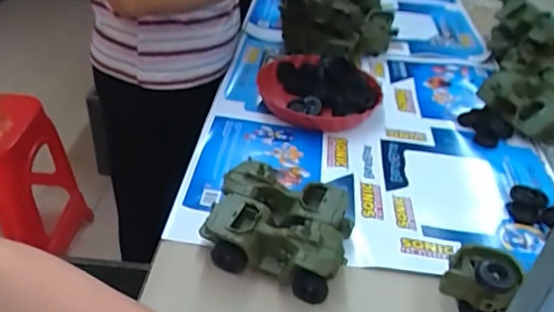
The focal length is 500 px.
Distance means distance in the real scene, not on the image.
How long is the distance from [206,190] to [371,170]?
0.935 feet

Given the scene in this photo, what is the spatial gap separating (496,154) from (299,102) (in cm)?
37.7

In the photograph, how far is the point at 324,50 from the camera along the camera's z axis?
113.3cm

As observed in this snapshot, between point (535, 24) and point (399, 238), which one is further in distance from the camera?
point (535, 24)

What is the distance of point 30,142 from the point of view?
1292 mm

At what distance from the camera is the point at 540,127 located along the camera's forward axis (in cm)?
94.3

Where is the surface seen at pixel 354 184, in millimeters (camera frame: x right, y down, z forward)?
(128, 48, 825)

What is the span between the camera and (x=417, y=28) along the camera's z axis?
1.366 meters

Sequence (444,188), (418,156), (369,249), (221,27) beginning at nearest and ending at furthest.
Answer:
(369,249) < (444,188) < (418,156) < (221,27)

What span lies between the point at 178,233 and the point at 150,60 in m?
0.383

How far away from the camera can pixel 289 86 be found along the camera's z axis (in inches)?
40.43

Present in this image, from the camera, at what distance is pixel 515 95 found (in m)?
1.025

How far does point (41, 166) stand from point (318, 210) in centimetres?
114.9

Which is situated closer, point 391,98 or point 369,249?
point 369,249

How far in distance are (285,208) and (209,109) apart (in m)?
0.364

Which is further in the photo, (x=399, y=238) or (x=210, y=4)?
(x=210, y=4)

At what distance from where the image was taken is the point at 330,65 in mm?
1037

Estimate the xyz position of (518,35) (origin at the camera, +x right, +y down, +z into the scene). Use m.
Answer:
(0.549, -0.274, 1.142)

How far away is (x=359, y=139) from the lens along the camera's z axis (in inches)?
35.90

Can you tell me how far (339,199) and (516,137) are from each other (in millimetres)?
477

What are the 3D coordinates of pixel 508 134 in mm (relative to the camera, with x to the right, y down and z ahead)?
(448, -41, 970)

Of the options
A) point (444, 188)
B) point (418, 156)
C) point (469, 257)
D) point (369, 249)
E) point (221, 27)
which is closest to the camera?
point (469, 257)

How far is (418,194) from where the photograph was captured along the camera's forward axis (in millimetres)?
808
